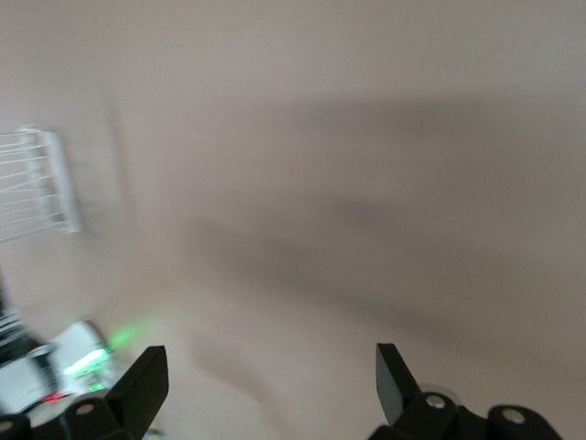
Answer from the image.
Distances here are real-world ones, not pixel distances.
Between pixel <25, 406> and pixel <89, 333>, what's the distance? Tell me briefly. Close to 8.3 inches.
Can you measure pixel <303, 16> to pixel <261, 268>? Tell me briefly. 13.2 inches
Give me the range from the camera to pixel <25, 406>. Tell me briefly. About 34.9 inches from the camera.
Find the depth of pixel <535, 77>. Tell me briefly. 11.2 inches.
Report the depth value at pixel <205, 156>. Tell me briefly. 20.7 inches.
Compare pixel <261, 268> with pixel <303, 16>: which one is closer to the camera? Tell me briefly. Pixel <303, 16> sits closer.
